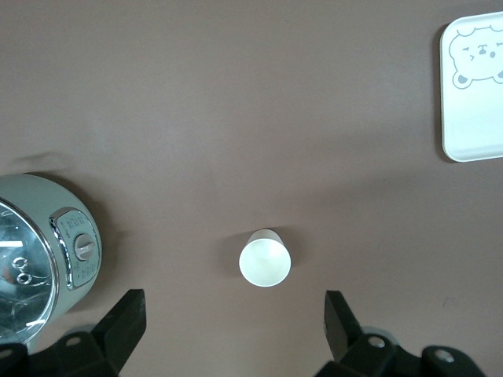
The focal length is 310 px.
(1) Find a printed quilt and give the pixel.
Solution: I'd need a view that shows the printed quilt, and this one doesn't.
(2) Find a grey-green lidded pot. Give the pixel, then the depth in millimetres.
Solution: <47, 204>, 443 millimetres
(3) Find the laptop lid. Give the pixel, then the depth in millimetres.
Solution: I can't find the laptop lid in this picture.
